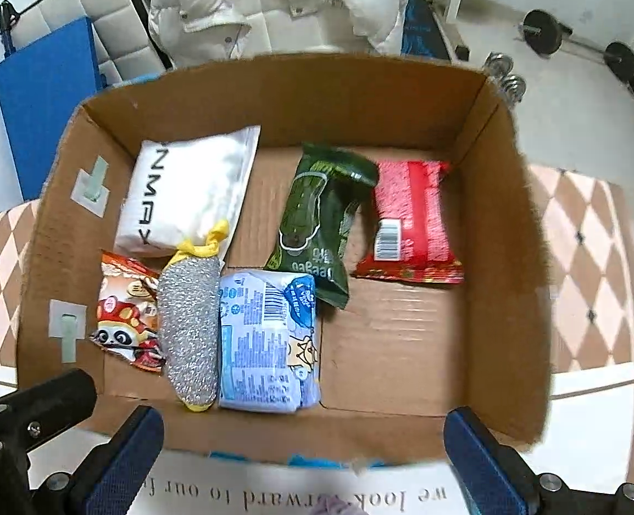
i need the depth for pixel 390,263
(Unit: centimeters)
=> I'd estimate 24.8 centimeters.
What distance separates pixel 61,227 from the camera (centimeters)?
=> Roughly 21.5 centimeters.
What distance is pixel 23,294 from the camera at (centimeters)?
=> 17.3 centimeters from the camera.
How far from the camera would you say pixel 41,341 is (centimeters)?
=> It's about 18.4 centimeters away.
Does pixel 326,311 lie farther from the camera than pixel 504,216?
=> yes
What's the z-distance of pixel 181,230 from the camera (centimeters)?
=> Maybe 23.0 centimeters.
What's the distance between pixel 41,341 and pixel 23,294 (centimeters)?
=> My estimate is 3.9 centimeters.
